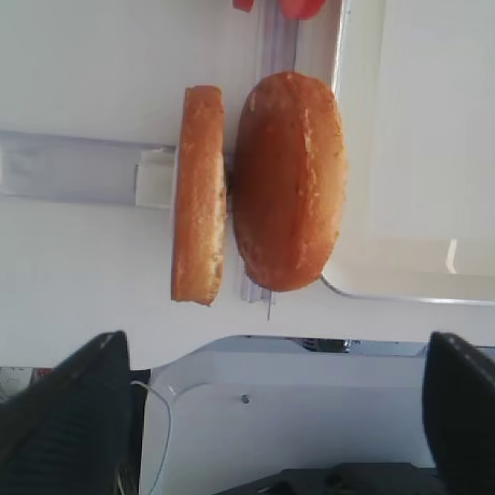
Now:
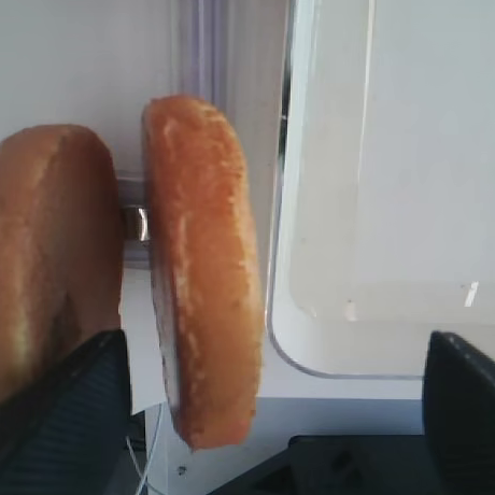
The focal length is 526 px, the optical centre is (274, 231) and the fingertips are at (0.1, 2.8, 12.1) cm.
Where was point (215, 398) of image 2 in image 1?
[320, 214]
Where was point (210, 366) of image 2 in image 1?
[321, 189]
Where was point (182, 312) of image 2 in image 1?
[308, 157]
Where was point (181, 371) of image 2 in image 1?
[304, 195]
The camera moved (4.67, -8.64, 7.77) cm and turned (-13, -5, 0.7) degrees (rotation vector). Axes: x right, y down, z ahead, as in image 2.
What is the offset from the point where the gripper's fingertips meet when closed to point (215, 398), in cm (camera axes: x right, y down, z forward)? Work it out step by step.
Same point in image 1: (320, 214)
Lens distortion: small
Corrected for the turn = (320, 214) rotated by (13, 5, -0.7) degrees = (368, 90)
Disparity in y = 90 − 398 = -308 px
Pixels from centre = 90 − 231 = -141 px
Depth = (focal length × move down − pixels from centre × move ahead) ÷ disparity = (526 × (-8.64) − (-141) × 7.77) ÷ (-308) = (-4544.64 − (-1095.57)) ÷ (-308) = -3449.07 ÷ (-308) = 11.2 cm
Right of the camera = (x − centre x) × depth ÷ focal length = (215 − 274) × 11.2 ÷ 526 = -1.3 cm
Down from the camera = (y − centre y) × depth ÷ focal length = (398 − 231) × 11.2 ÷ 526 = 3.6 cm
Offset = (right, down, depth) − fingertips = (-1.3, 3.6, 11.2) − (0.1, 2.8, 12.1) = (-1.4, 0.8, -0.9) cm
Between the fingers? yes
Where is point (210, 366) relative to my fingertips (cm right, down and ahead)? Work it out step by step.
Same point in image 1: (321, 189)
Lens distortion: small
Corrected for the turn = (321, 189) rotated by (13, 5, -0.7) degrees = (370, 62)
Disparity in y = 62 − 366 = -304 px
Pixels from centre = 62 − 231 = -169 px
Depth = (focal length × move down − pixels from centre × move ahead) ÷ disparity = (526 × (-8.64) − (-169) × 7.77) ÷ (-304) = (-4544.64 − (-1313.13)) ÷ (-304) = -3231.51 ÷ (-304) = 10.6 cm
Right of the camera = (x − centre x) × depth ÷ focal length = (210 − 274) × 10.6 ÷ 526 = -1.3 cm
Down from the camera = (y − centre y) × depth ÷ focal length = (366 − 231) × 10.6 ÷ 526 = 2.7 cm
Offset = (right, down, depth) − fingertips = (-1.3, 2.7, 10.6) − (0.1, 2.8, 12.1) = (-1.4, -0.1, -1.5) cm
Between the fingers? yes
